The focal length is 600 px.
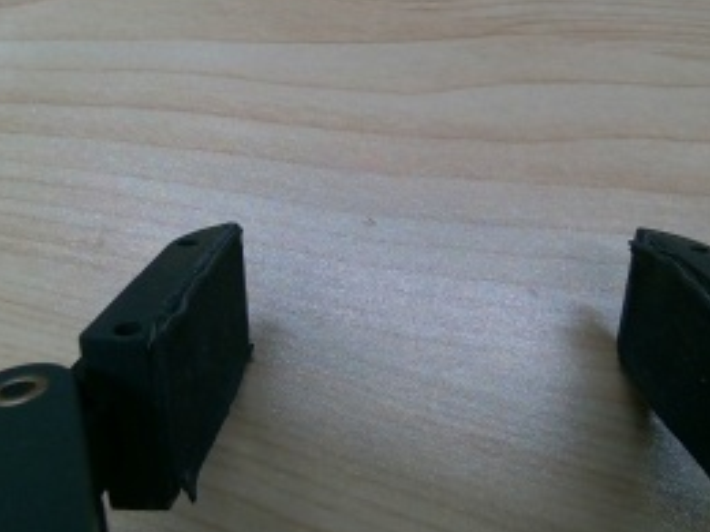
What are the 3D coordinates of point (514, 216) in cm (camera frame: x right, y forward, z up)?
(3.2, 11.7, 1.0)

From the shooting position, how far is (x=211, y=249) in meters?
0.081

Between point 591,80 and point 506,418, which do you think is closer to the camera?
point 506,418

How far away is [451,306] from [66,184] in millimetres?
83

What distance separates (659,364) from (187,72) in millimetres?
115

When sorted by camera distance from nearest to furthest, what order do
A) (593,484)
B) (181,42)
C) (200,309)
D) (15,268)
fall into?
(200,309)
(593,484)
(15,268)
(181,42)

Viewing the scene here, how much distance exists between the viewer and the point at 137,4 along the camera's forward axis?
0.149 m

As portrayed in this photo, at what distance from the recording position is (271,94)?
0.440ft

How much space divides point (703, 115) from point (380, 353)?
91mm

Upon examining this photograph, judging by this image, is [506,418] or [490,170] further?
[490,170]

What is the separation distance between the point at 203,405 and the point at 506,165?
0.262 ft

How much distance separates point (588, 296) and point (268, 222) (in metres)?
0.063

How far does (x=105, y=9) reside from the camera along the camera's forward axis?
14.9 centimetres

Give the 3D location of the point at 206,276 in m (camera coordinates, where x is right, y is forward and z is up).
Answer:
(-0.019, 0.076, -0.001)

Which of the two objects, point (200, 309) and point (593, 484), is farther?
point (593, 484)

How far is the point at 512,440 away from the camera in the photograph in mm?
98

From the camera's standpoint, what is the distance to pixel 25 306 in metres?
0.113

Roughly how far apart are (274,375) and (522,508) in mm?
46

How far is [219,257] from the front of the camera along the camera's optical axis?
0.080 m

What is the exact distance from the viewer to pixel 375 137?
0.128 meters

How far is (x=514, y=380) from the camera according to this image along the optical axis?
103 mm

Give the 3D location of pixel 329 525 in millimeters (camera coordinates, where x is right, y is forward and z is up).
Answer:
(-4, 94, -40)

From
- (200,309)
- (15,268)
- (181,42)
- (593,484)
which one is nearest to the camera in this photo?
(200,309)
